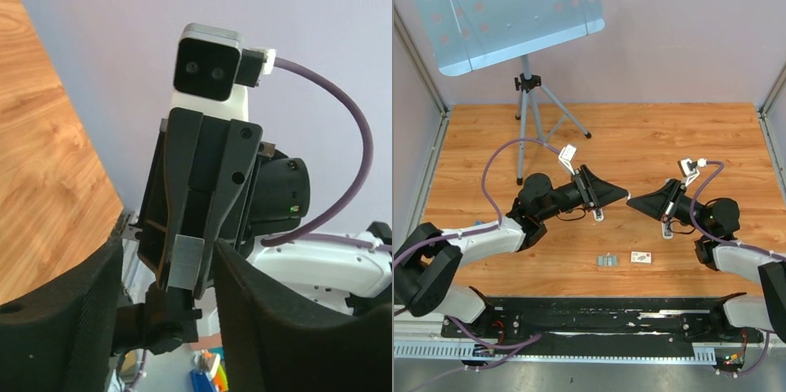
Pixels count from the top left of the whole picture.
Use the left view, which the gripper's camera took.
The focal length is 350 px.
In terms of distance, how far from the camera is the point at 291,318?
66mm

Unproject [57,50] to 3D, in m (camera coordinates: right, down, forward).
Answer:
(-0.257, -0.270, 0.633)

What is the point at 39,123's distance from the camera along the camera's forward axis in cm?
50.7

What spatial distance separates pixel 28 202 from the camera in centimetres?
43.2

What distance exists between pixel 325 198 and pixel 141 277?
0.41 meters

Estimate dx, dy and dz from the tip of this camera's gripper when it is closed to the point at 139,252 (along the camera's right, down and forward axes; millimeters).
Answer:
(-23, 15, 72)

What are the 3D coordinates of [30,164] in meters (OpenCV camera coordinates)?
(-0.224, -0.042, 0.457)

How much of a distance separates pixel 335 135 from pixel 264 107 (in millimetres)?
145

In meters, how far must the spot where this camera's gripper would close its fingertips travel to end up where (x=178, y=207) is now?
0.04

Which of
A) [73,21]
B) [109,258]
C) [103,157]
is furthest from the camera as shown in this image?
[103,157]

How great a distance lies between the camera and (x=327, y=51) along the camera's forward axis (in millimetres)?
623

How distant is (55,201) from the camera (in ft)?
1.60

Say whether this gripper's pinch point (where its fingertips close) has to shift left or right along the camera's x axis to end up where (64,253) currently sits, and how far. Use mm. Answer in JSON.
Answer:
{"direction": "left", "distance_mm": 169}

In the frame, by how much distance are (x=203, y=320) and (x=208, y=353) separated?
0.49m

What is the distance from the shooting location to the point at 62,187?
0.52 meters

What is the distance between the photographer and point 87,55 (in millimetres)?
638

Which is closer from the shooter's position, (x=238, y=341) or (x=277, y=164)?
(x=238, y=341)

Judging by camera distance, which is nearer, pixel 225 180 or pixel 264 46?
pixel 225 180

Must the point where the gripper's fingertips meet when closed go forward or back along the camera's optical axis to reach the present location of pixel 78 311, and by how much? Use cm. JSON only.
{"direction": "back", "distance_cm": 7.1}

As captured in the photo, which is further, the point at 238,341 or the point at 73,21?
the point at 73,21

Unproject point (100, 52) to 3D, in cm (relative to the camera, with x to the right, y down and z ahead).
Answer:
(-17.8, -26.4, 63.7)

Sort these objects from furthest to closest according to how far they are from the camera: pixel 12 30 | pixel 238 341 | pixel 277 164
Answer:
pixel 12 30
pixel 277 164
pixel 238 341

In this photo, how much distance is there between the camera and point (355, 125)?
0.68m

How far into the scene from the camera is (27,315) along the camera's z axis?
6.4 cm

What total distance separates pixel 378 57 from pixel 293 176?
0.44 m

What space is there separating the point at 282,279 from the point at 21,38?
51.5cm

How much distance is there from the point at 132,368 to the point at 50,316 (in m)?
0.56
